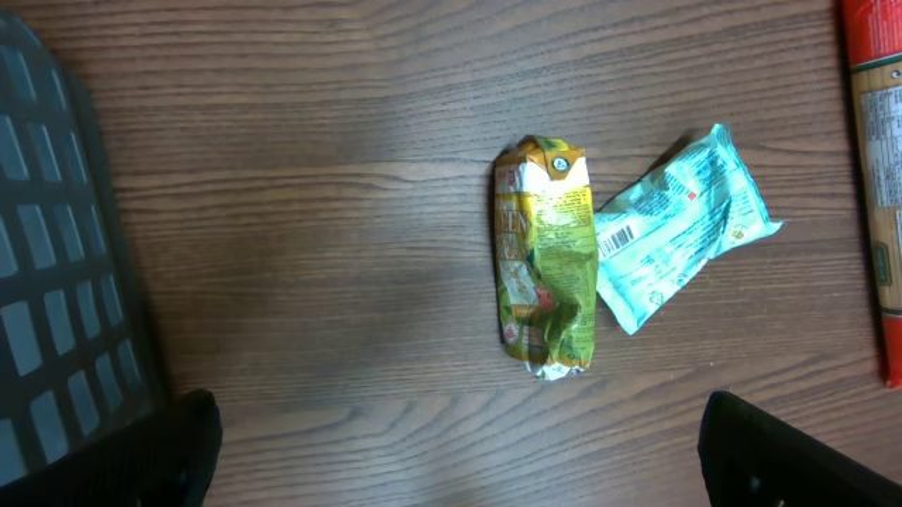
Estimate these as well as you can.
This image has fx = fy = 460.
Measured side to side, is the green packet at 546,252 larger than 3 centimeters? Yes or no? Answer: yes
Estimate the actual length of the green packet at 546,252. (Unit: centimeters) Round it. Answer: roughly 14 centimeters
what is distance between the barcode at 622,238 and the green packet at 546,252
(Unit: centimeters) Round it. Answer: roughly 7 centimeters
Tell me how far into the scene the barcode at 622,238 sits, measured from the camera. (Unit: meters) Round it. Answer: roughly 0.29 meters
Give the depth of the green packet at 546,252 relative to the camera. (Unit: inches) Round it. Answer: roughly 10 inches
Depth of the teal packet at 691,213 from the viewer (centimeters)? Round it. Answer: roughly 30 centimeters
